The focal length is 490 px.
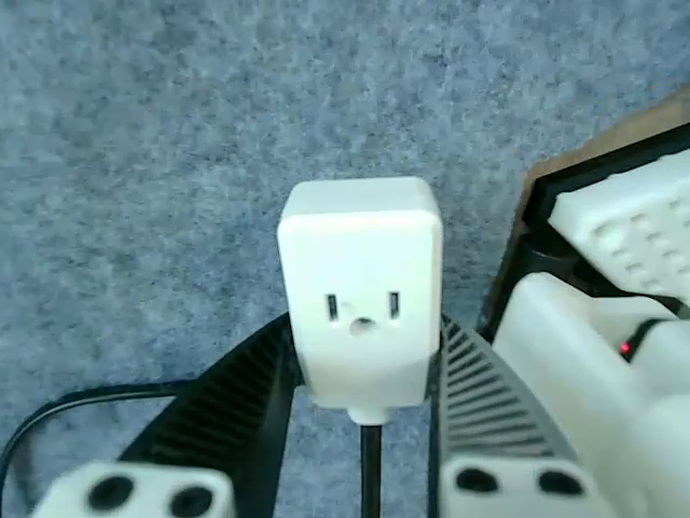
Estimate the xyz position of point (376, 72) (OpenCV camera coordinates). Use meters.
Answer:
(0.009, -0.051, 0.131)

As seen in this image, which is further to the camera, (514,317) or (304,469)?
(304,469)

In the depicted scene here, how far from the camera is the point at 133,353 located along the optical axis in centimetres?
16.2

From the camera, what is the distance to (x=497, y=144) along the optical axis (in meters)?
0.14

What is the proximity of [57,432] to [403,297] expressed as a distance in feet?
0.47

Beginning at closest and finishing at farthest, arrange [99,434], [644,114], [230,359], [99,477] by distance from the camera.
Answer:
[99,477], [230,359], [644,114], [99,434]

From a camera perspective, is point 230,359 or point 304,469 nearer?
point 230,359

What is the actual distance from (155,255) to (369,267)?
0.252 feet

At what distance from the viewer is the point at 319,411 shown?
178mm

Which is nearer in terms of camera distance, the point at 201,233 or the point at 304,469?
the point at 201,233

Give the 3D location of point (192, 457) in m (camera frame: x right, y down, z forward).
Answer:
(-0.026, 0.033, 0.083)

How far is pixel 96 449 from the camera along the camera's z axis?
17.8 centimetres

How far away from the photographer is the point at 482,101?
13.5cm

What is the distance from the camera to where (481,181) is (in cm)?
14.5

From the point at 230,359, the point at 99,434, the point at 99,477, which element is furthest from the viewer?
the point at 99,434

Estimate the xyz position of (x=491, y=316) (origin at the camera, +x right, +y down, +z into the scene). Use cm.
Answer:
(5.0, 1.8, 16.5)

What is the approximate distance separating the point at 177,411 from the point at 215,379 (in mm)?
11

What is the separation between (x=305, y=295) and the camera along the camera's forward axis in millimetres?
108

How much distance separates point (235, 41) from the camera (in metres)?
0.12

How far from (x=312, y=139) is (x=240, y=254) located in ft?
0.14

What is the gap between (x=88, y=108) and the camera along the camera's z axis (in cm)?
12.9

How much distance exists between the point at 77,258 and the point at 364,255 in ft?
0.31

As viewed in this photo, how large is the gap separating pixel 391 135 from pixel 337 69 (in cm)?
2.3
